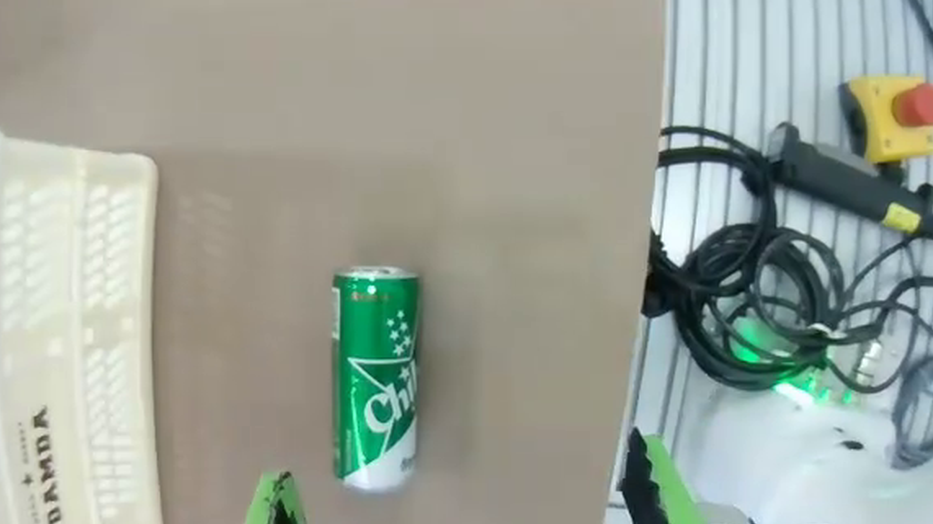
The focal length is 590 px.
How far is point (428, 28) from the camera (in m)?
0.353
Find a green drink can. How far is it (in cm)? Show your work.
Position in the image: (373, 299)
Opposite edges: (372, 490), (377, 266)
Size in pixels = sqrt((377 - 372)^2 + (490 - 266)^2) = 224 px
Physical size: about 13.4 cm
Distance from the camera = focal length * physical size / size in pixels = 590 * 13.4 / 224 = 35.3 cm
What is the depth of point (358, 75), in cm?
36.2
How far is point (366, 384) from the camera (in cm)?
33.5
